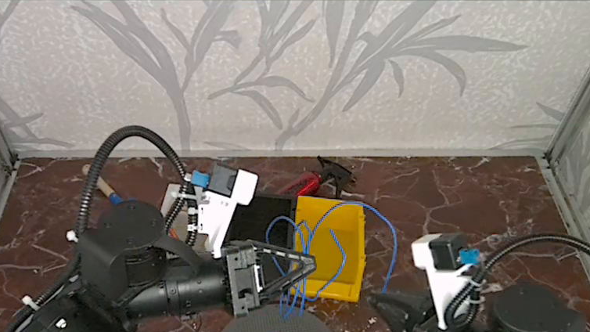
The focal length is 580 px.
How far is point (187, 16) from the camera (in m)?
1.03
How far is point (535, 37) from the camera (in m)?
1.08
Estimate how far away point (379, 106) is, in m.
1.20
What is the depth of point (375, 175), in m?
1.21
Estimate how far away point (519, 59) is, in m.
1.11
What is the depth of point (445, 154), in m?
1.25
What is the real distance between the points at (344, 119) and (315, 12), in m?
0.26
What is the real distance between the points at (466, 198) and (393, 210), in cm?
15.1
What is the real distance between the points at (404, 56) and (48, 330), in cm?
86.1
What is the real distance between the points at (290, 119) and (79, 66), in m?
0.44
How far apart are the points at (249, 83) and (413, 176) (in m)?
0.39
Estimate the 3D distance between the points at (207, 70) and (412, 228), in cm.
50.4
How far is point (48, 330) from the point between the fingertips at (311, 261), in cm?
26.2
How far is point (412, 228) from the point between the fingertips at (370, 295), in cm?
48.1
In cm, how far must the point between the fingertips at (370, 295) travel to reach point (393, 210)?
52.5
